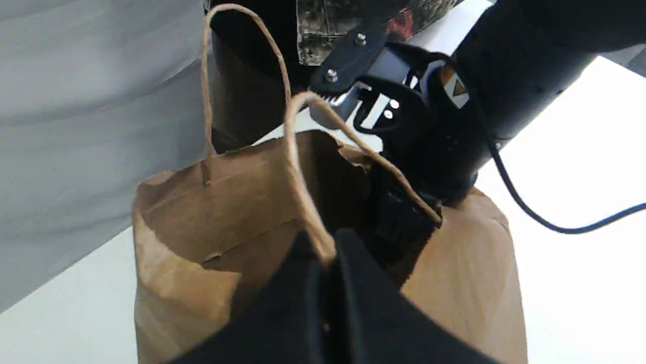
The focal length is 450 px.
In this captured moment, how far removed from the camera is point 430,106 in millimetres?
286

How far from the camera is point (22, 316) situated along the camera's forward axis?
520mm

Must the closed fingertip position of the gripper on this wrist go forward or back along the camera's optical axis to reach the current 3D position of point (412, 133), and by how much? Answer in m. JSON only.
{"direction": "forward", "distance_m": 0.179}

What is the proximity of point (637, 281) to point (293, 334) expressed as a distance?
52.5 centimetres

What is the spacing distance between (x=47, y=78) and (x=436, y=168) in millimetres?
1017

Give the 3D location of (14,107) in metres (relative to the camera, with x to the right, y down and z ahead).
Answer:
(-0.677, -0.106, 1.022)

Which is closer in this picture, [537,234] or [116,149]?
[537,234]

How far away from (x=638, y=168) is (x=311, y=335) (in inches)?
23.93

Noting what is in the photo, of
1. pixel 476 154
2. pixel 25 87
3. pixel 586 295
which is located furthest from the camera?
pixel 25 87

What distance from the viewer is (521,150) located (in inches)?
22.70

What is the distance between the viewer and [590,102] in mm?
611

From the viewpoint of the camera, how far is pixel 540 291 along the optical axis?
1.550 feet

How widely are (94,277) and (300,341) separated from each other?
0.550 metres

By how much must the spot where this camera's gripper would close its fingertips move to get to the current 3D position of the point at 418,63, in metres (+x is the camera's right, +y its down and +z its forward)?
(0.064, -0.089, 0.174)

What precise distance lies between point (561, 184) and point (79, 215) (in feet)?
4.097

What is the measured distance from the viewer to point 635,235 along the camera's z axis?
0.495 m

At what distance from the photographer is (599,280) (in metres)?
0.472

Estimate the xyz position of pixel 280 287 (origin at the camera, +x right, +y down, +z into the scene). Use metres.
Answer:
(-0.007, 0.025, 0.087)

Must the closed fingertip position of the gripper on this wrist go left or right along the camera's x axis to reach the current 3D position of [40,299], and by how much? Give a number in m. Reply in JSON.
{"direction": "left", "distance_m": 0.324}

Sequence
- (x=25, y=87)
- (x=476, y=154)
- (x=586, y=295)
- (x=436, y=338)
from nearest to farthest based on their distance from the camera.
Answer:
(x=436, y=338) → (x=476, y=154) → (x=586, y=295) → (x=25, y=87)

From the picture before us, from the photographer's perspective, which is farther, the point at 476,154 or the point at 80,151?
the point at 80,151

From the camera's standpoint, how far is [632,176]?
0.538 meters

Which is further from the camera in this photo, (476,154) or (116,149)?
(116,149)

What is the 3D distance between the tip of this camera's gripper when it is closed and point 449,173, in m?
0.195

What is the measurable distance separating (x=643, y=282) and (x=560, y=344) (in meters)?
0.113

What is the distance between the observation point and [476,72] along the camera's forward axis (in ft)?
0.873

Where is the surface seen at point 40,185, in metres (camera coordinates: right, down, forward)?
(-0.717, 0.078, 1.183)
